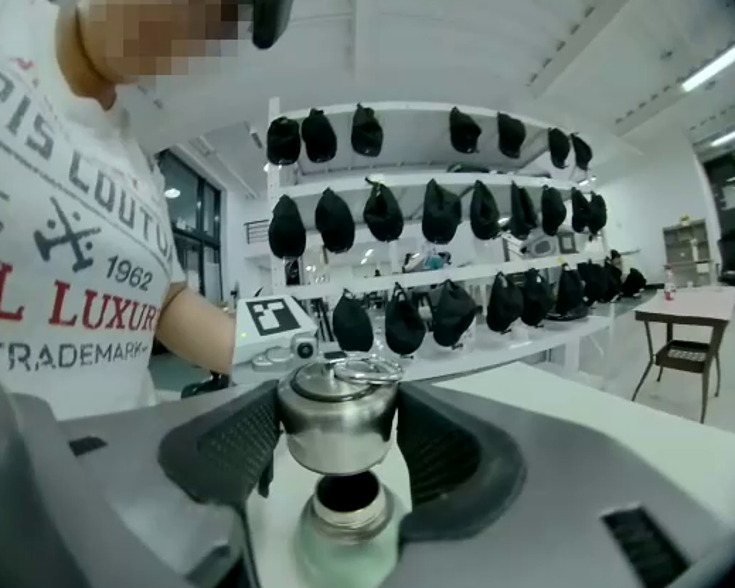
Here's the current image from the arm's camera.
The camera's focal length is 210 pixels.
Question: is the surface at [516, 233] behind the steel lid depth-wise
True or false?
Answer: True.

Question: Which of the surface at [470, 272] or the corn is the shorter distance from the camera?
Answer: I'd need a view that shows the corn, and this one doesn't.

